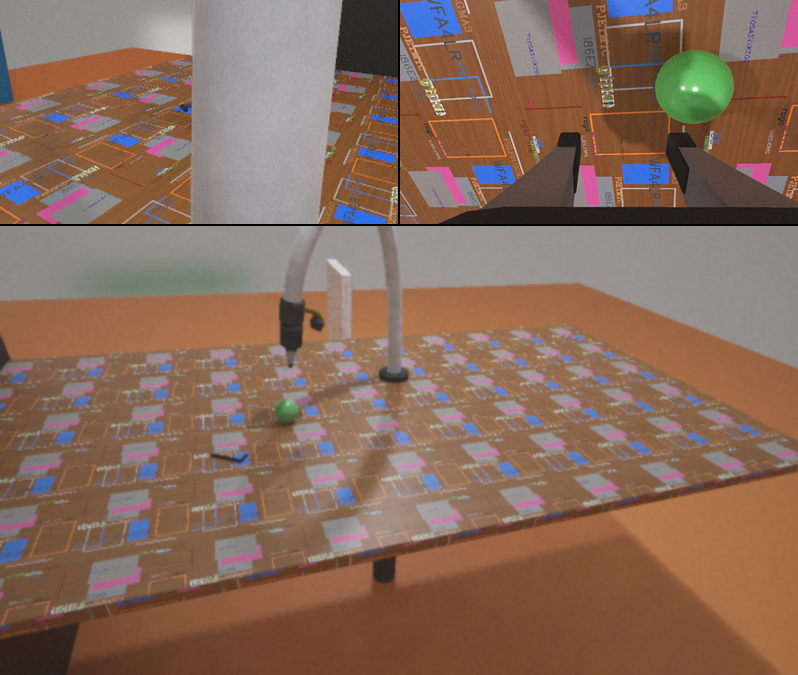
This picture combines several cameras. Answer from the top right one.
Query: Lateral offset, tool tip to the ball? Tell me briefly.
Result: Best guess: 2.1 inches right.
Query: How far ahead of your fingertips is the ball, counting only the way the gripper faces? Tell me briefly.
Result: The ball: 2.8 inches.
